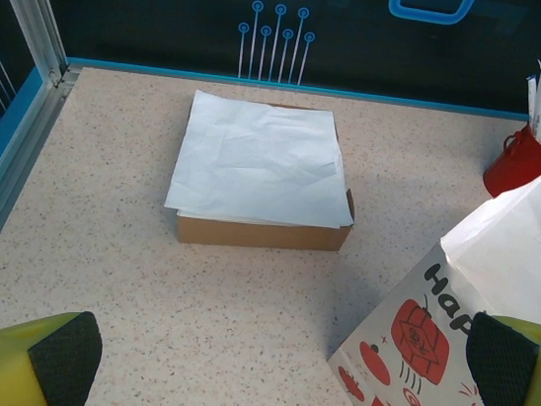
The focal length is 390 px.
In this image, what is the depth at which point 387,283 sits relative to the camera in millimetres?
482

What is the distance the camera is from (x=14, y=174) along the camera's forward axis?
502 mm

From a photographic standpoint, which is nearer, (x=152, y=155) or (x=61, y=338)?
(x=61, y=338)

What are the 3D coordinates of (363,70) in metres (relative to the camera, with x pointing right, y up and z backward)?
(0.170, 0.241, -0.689)

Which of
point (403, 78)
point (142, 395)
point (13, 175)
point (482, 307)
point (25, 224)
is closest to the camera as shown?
point (482, 307)

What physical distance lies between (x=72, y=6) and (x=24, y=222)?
0.36 metres

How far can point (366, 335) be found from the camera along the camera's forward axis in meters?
0.31

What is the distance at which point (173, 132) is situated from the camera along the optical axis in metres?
0.58

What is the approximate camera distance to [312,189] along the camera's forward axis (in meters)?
0.47

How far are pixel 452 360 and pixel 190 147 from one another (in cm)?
37.6

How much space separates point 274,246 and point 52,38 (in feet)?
1.67

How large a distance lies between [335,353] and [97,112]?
480 millimetres

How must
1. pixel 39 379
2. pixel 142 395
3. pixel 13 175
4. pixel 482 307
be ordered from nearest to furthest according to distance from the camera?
pixel 39 379 < pixel 482 307 < pixel 142 395 < pixel 13 175

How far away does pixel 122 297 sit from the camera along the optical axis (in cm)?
42.5

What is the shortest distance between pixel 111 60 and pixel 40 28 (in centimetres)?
11.2

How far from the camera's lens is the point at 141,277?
1.451 ft

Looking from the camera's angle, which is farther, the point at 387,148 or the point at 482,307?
the point at 387,148

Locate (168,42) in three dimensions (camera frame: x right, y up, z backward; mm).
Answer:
(-173, 272, -646)

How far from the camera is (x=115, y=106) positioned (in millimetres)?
596

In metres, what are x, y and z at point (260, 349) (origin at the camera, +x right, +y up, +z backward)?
(-0.011, -0.156, -0.414)

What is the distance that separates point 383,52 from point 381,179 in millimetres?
240

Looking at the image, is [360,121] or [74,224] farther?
[360,121]

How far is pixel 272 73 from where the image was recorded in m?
0.69
